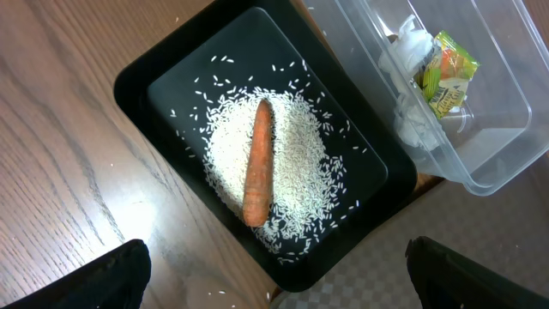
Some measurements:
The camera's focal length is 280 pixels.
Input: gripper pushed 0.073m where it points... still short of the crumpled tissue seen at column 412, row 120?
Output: yep
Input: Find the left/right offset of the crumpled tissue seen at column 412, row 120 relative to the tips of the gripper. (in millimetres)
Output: 129mm right
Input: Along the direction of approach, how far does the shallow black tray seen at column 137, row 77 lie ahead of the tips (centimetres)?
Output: ~19.7cm
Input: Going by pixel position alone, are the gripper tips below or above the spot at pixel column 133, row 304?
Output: above
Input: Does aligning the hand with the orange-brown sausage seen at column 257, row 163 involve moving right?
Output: nope
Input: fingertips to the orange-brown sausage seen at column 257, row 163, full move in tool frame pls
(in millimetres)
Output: 18mm left; 60mm down; 179mm forward
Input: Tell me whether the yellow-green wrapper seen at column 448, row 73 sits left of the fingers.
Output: nope
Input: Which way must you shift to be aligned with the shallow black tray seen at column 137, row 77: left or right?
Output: left
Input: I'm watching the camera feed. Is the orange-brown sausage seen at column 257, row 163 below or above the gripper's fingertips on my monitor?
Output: above
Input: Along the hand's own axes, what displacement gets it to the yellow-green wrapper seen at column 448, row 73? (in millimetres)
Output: 176mm right; 23mm up; 221mm forward
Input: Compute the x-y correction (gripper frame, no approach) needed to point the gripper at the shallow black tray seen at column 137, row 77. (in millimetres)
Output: 131mm left; 22mm up
